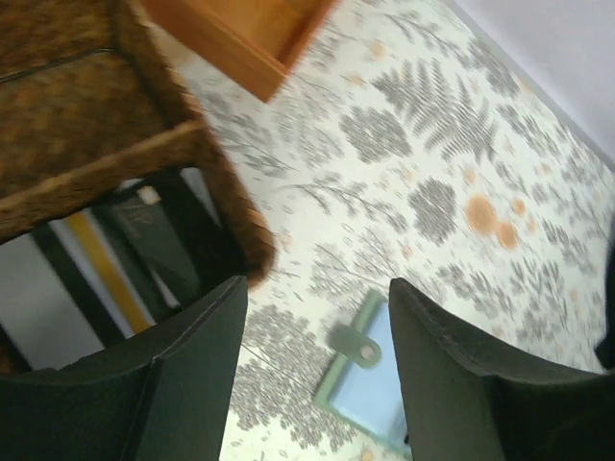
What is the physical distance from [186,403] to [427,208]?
333 mm

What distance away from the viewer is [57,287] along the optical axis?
0.25 m

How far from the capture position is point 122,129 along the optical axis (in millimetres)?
287

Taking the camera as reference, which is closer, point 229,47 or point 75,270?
point 75,270

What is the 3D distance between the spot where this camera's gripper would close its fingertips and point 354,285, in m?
0.20

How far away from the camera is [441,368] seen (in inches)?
3.33

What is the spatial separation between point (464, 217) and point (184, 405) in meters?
0.37

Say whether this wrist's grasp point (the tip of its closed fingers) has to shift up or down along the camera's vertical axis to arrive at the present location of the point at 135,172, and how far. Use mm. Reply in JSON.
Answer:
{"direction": "up", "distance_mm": 55}

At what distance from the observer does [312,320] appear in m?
0.33

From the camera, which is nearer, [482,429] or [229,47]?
[482,429]

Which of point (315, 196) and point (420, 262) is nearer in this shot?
point (315, 196)

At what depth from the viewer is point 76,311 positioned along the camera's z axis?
0.836 feet

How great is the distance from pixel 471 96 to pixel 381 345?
275 millimetres

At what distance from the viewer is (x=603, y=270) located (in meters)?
0.48

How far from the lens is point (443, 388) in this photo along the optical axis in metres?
0.08

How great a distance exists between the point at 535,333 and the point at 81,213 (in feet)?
1.41

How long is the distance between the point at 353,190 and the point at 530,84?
28.1 cm

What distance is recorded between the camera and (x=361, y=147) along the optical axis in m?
0.36

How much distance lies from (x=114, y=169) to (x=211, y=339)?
6.11 inches

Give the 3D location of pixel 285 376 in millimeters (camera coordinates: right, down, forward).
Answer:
(-16, 110, 313)

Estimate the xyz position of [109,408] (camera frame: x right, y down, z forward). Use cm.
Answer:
(-2.7, 2.4, 5.6)

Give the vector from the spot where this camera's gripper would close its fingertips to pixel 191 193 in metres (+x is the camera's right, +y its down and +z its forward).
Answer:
(-0.083, -0.046, 0.137)

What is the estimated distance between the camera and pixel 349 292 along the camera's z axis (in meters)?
0.34

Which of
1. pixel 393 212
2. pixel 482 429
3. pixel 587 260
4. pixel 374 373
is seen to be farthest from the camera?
pixel 587 260

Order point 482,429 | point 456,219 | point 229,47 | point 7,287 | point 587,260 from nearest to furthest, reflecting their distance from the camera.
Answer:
point 482,429 → point 7,287 → point 229,47 → point 456,219 → point 587,260

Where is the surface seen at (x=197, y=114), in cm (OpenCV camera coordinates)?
(-6.1, -6.4, 23.2)

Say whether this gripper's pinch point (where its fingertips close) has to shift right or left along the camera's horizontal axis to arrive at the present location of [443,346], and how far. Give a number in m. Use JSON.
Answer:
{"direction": "right", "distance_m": 0.024}
